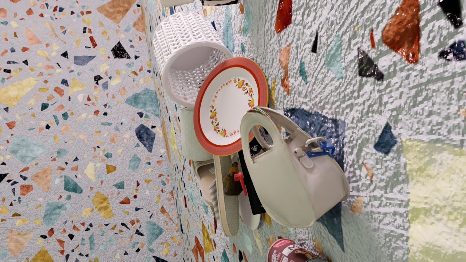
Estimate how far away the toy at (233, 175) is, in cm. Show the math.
Edges: (232, 163), (239, 195)
Physical size ≈ 8.4 cm
Apparent size = √((239 - 232)² + (195 - 163)²) = 33 px
Focal length ≈ 330 px
Depth = focal length × physical size / apparent size = 330 × 8.4 / 33 = 84.0 cm
